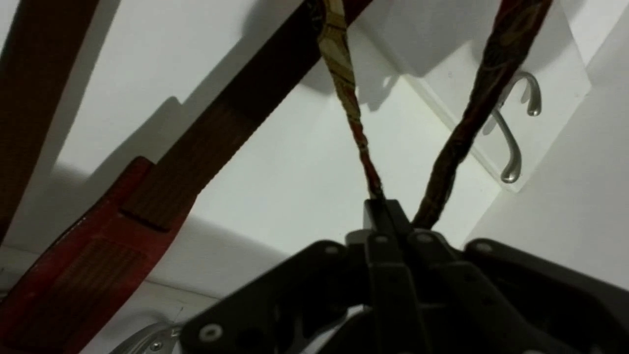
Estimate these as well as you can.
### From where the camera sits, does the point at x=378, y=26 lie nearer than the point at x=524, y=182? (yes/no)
yes

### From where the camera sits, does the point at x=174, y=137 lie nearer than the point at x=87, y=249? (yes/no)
no

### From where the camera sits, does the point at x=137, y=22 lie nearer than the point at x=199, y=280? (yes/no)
yes

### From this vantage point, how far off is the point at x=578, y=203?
about 34.1 cm

